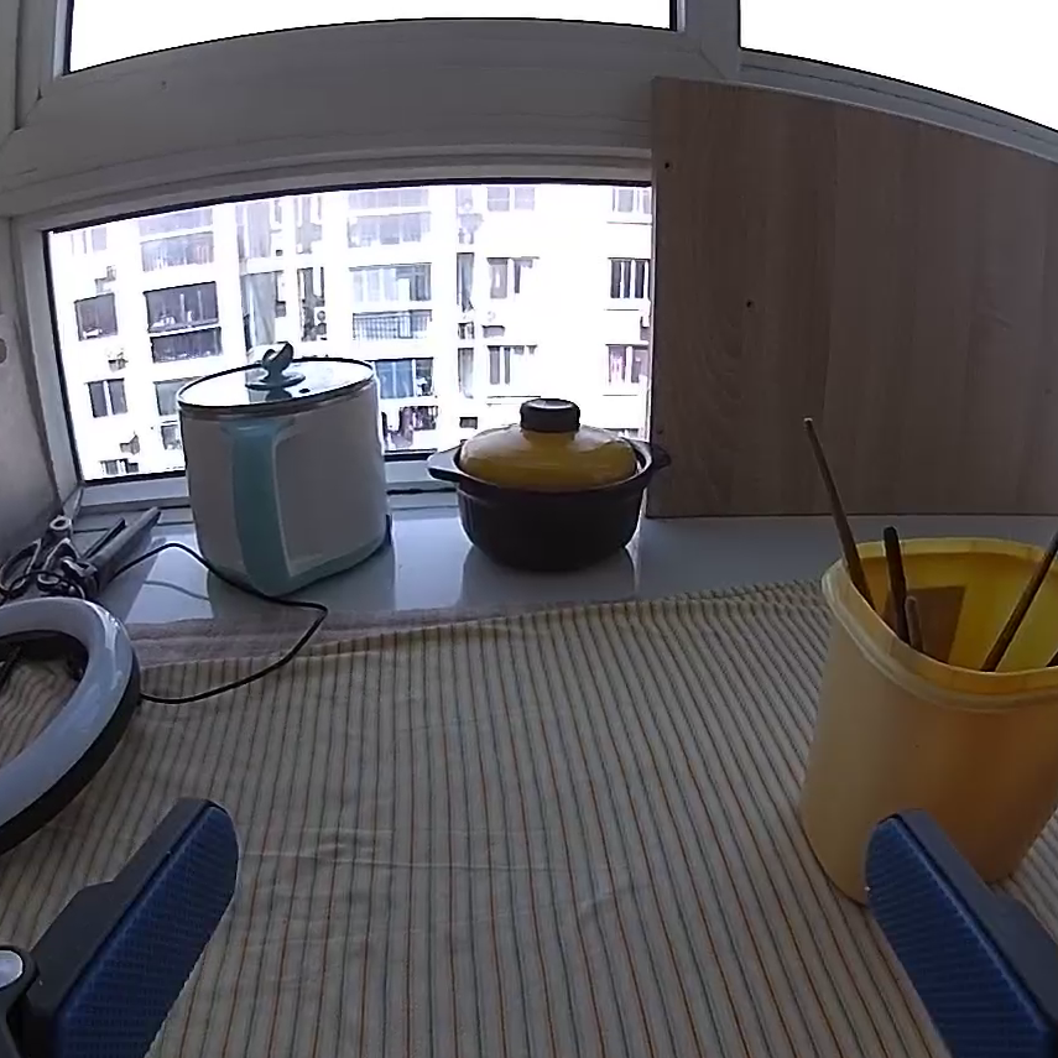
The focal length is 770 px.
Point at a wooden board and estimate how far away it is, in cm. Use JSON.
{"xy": [887, 277], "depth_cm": 63.7}
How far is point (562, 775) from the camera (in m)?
0.401
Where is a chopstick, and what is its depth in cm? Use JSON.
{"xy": [1046, 563], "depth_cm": 31.9}
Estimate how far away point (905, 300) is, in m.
0.648
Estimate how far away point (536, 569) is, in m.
0.614
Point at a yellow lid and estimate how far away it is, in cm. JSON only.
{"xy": [551, 451], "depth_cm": 58.9}
